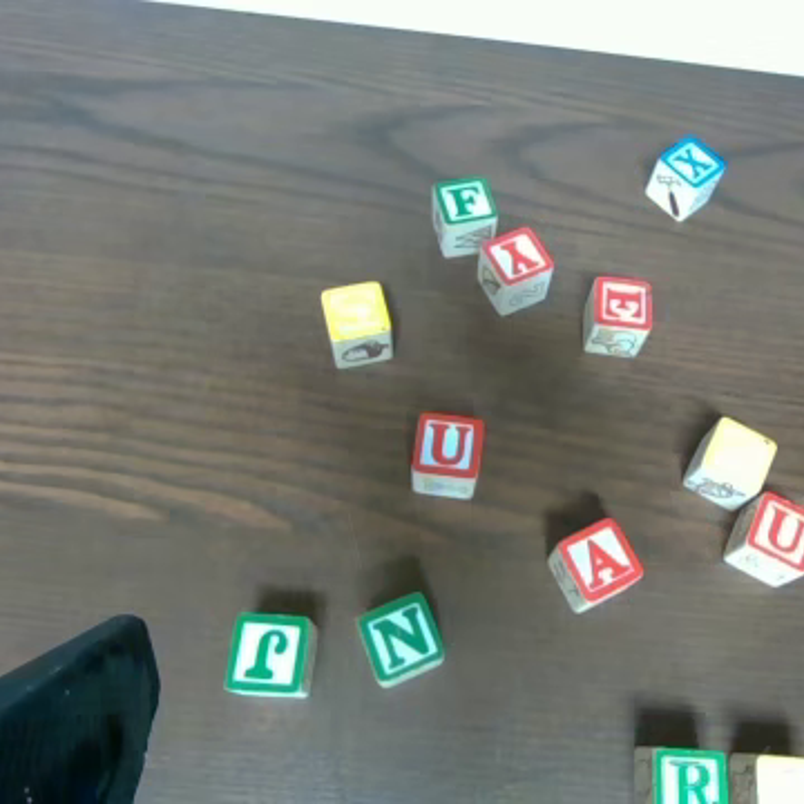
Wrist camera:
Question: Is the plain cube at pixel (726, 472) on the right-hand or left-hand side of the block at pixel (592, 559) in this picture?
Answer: right

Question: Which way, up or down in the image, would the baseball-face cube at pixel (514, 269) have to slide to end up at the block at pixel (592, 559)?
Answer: down

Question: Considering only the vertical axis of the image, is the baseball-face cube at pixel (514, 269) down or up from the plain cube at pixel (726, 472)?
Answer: up

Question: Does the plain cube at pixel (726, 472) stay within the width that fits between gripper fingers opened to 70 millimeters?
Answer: yes

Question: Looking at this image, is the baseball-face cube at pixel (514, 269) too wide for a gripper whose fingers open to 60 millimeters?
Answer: no

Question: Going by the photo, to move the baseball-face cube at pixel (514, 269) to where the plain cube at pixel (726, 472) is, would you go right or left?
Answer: right

